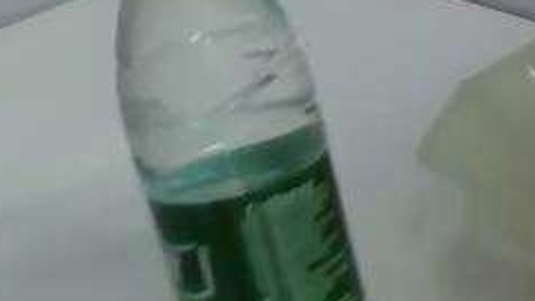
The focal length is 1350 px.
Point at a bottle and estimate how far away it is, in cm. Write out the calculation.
Pixel: (215, 76)
Endpoints: (154, 216), (334, 172)
Apparent span = sqrt((334 - 154)^2 + (216 - 172)^2) = 185 px
Actual span: about 6.1 cm
Distance = focal length * actual span / apparent span = 1350 * 6.1 / 185 = 44.5 cm
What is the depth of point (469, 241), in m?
0.552
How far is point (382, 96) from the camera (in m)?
0.694
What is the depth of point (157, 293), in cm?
57.1
